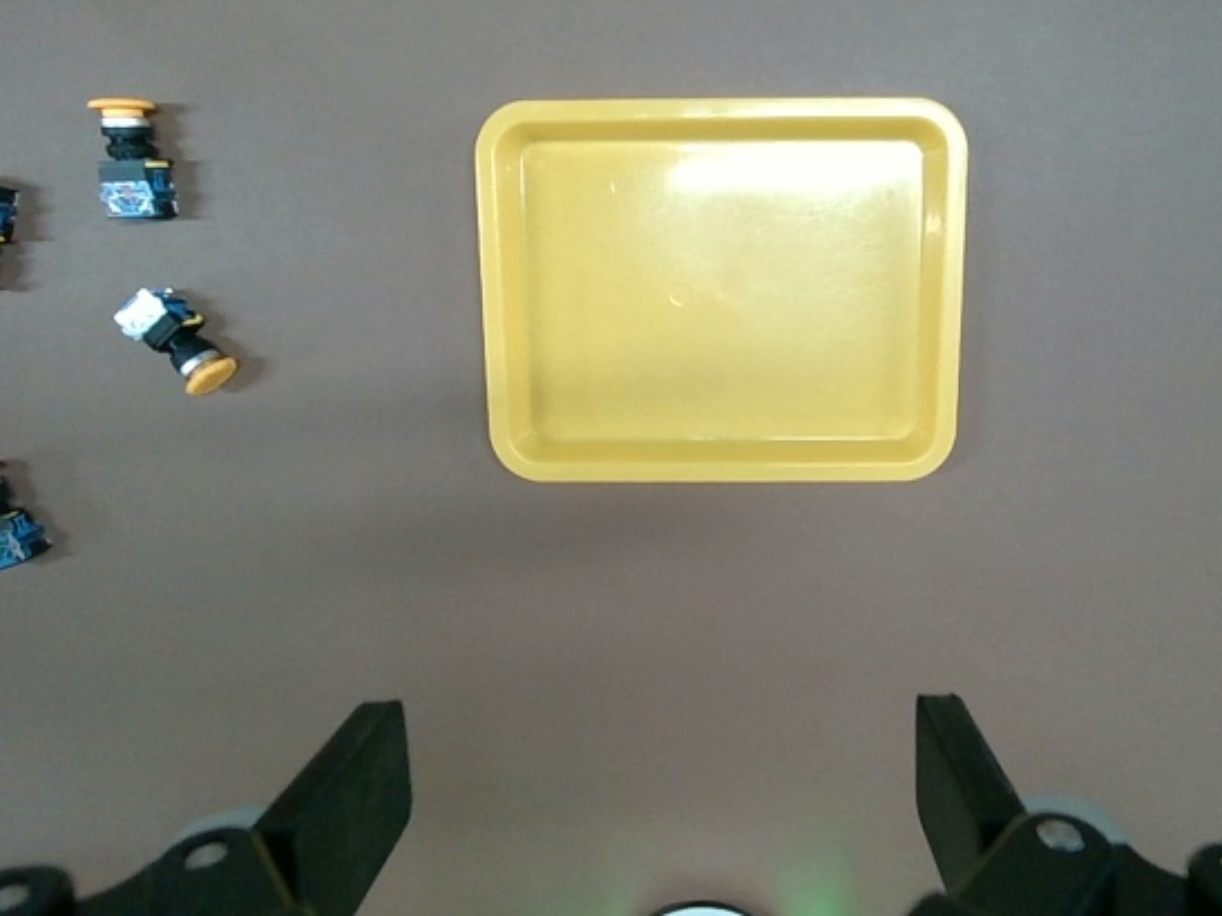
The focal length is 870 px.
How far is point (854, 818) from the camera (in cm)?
69.6
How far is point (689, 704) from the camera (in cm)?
68.2
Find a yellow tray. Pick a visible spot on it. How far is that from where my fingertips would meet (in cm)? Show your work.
Where the fingertips would meet: pixel (663, 713), depth ≈ 16.4 cm
Yellow tray: pixel (722, 282), depth ≈ 62.1 cm
Ahead = object depth − fingertip depth = 62.1 − 16.4 = 45.7 cm
Right of the fingertips ≈ 1.3 cm
Down from the fingertips ≈ -14.3 cm
Total distance = √(ahead² + right² + down²) = √(45.7² + 1.3² + (-14.3)²) = 47.9 cm
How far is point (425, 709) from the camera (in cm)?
68.9
